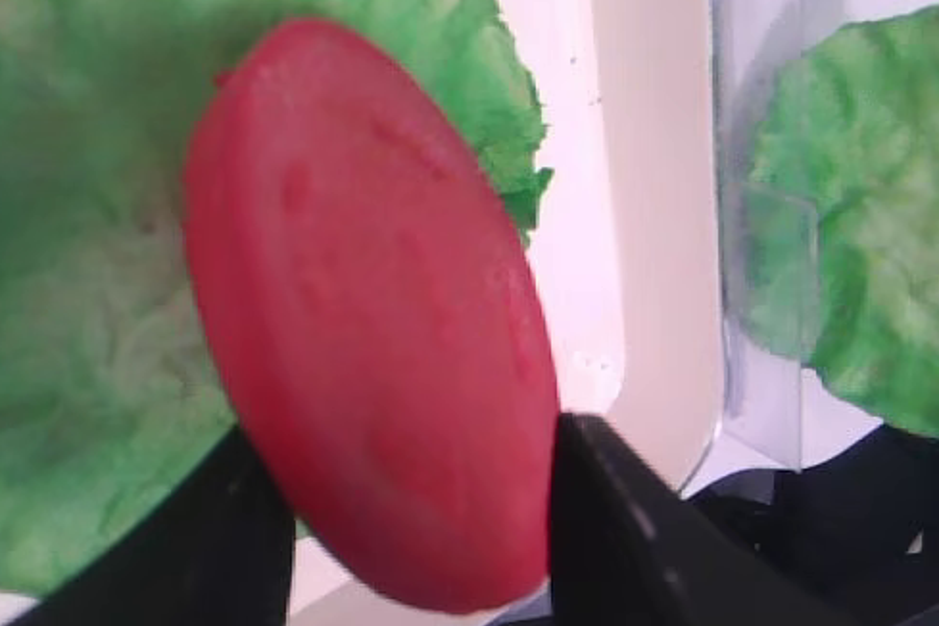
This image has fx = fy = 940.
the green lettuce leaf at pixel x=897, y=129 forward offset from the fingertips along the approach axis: 0.108 meters
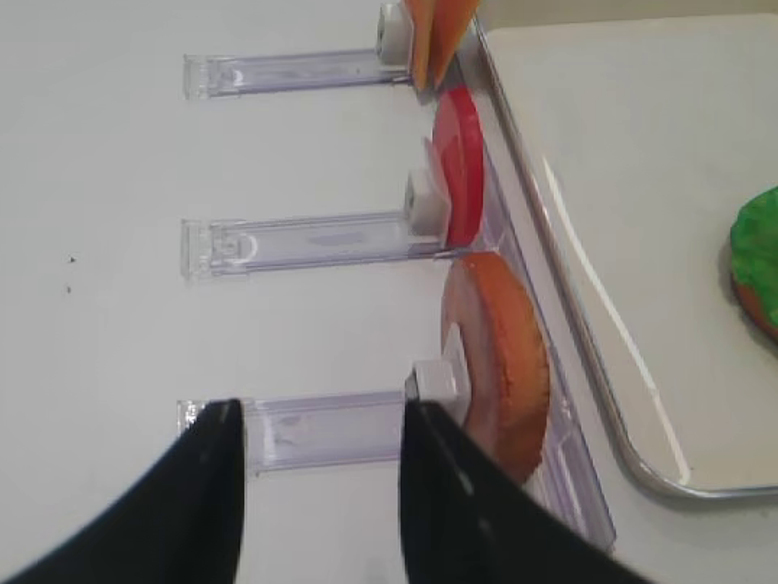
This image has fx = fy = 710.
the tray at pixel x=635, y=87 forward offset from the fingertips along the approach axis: 0.376 meters
